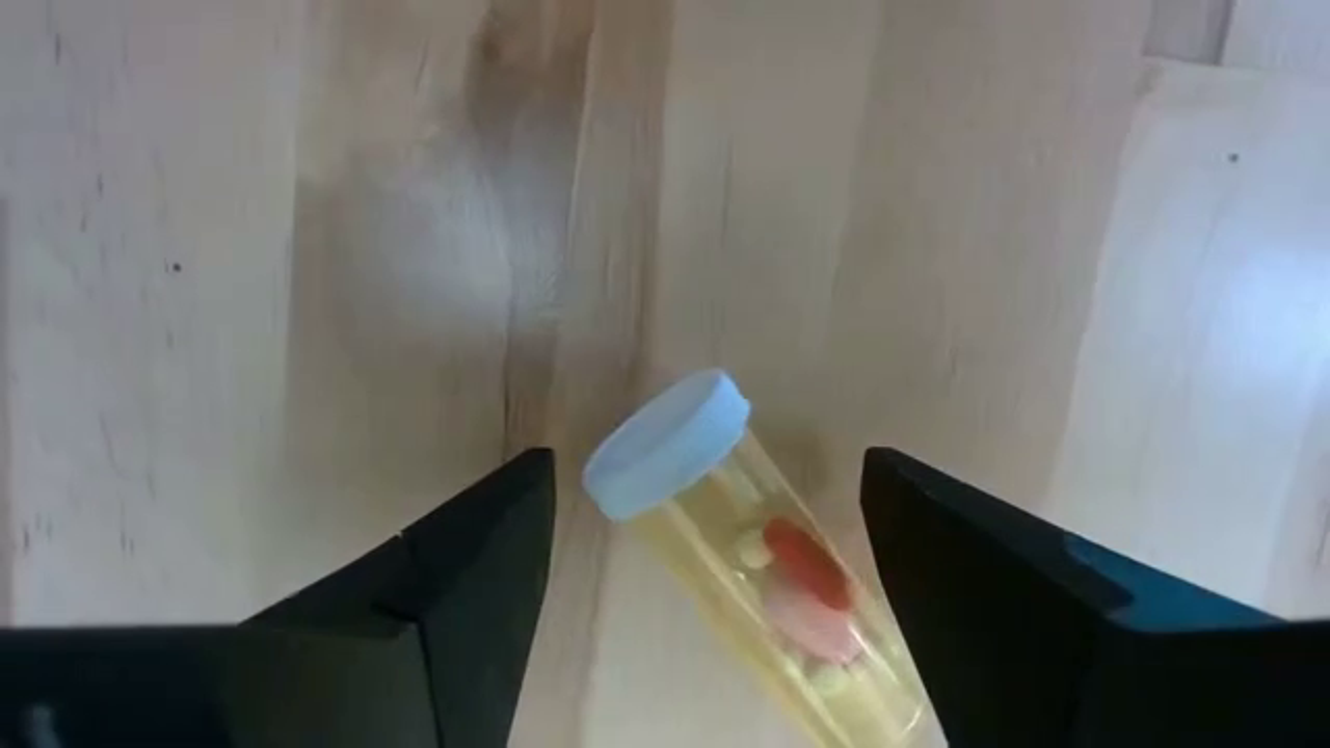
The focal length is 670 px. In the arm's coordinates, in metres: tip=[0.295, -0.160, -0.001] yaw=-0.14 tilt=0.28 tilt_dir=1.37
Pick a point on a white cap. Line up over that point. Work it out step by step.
White cap: at (672, 443)
Where the gripper would land: (718, 484)
Error right in the picture ≈ -0.007 m
Error up in the picture ≈ 0.009 m
Picture right, in the arm's axes = (cos(yaw), sin(yaw)) = (cos(-0.14), sin(-0.14)) = (0.990, -0.140)
Picture up, in the arm's axes = (-sin(yaw), cos(yaw)) = (0.140, 0.990)
Move = error right × picture right + error up × picture up = -0.007 × (0.990, -0.140) + 0.009 × (0.140, 0.990) = (-0.006, 0.010) m
Target = tip + move = (0.295, -0.160) + (-0.006, 0.010) = (0.289, -0.150) m
Distance to move = √((-0.006)² + 0.010²) = 0.012 m
Lined up to begin with (within 0.02 m)? 0.012 < 0.02, so yes
